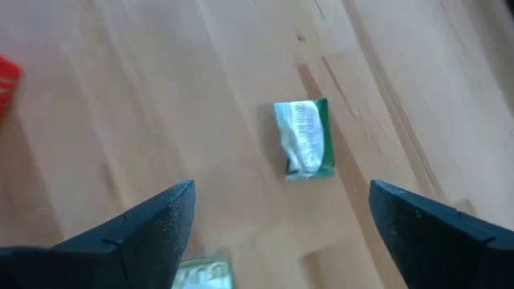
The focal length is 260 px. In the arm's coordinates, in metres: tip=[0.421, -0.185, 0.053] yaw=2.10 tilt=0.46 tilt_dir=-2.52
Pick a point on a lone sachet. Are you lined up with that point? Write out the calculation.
Lone sachet: pixel (303, 138)
Spot straight below the gripper: (281, 183)
Gap right in the image ≈ 0.013 m
Gap up in the image ≈ 0.028 m
Image right, in the arm's axes = (cos(yaw), sin(yaw)) = (cos(2.10), sin(2.10)) = (-0.505, 0.863)
Image up, in the arm's axes = (-sin(yaw), cos(yaw)) = (-0.863, -0.505)
Move = gap right × image right + gap up × image up = 0.013 × (-0.505, 0.863) + 0.028 × (-0.863, -0.505) = (-0.031, -0.003) m
Target = tip + move = (0.421, -0.185) + (-0.031, -0.003) = (0.390, -0.188) m
Distance to move = √((-0.031)² + (-0.003)²) = 0.031 m
Lined up (within 0.02 m)? 0.031 ≥ 0.02, so no
